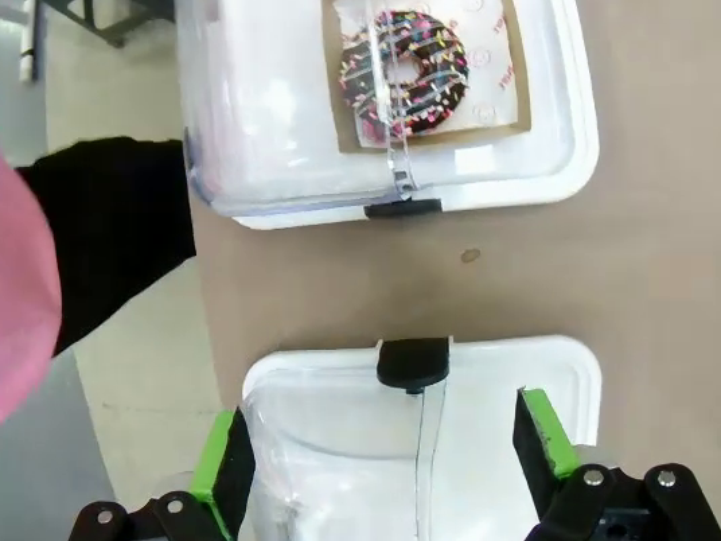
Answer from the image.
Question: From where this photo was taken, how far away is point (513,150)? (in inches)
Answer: The camera is 13.8 inches from point (513,150).

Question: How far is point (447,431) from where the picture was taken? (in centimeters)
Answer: Roughly 41.2 centimeters from the viewpoint.

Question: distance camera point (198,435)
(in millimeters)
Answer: Approximately 1509 millimeters.

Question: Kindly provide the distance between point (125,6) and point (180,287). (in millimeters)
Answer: The distance is about 948 millimeters.

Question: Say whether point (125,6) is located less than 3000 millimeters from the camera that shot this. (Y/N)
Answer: Y

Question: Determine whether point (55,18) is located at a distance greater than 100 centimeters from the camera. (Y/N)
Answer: Y

